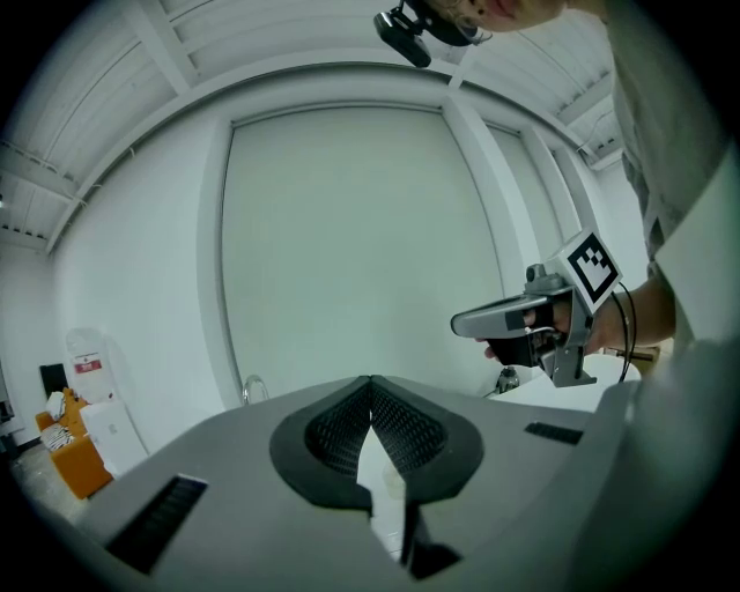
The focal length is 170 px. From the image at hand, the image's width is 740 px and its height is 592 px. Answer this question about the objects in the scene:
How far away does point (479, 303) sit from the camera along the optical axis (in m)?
0.88

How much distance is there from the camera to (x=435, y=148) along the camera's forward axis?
0.90 m

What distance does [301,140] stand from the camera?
0.78 meters

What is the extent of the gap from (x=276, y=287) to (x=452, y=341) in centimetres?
90.9

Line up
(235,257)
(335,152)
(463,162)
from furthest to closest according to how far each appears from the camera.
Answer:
(463,162) → (335,152) → (235,257)

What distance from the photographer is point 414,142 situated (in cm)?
88.1

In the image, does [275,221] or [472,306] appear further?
[472,306]

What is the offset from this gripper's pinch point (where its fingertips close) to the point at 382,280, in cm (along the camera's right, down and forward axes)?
(5.1, -12.4, 69.8)

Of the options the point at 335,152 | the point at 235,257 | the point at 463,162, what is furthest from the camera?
the point at 463,162

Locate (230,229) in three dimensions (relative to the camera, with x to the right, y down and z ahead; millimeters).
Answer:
(-705, -336, 718)

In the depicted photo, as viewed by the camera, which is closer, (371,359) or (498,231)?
(371,359)

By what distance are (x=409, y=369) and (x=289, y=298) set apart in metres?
0.66

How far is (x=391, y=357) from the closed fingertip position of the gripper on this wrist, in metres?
0.74

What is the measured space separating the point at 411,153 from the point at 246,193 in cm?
96.7

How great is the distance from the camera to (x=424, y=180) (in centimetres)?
87.1

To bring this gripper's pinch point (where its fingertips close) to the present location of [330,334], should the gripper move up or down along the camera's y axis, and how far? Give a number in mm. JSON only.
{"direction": "down", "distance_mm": 124}

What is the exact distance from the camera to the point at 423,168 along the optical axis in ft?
2.87

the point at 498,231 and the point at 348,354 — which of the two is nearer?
the point at 348,354

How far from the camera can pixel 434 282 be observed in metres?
0.85

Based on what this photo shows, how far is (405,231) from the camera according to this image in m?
0.84

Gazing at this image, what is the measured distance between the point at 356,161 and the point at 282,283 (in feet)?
2.50

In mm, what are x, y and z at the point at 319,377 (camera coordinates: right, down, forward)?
(-230, 380, 747)

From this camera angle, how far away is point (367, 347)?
2.572ft

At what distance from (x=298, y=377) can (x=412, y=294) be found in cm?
66.6

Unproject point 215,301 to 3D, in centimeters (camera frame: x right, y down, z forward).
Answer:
(-71.8, 2.7, 66.0)

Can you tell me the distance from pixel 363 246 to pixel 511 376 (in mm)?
1108

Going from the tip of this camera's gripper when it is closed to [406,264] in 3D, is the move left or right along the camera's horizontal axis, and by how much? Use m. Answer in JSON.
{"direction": "right", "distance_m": 0.171}
